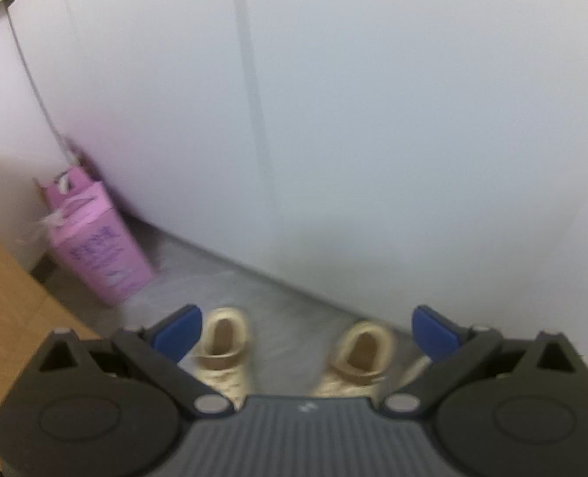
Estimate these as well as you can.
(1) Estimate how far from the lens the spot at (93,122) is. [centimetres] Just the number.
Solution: 50.2
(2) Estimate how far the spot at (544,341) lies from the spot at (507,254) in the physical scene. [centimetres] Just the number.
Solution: 25.5
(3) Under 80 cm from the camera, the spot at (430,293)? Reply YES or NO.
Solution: YES
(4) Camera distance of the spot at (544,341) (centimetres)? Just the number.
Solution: 7.2
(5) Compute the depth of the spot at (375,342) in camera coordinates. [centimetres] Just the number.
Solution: 51.1
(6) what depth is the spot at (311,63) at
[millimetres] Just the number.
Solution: 242
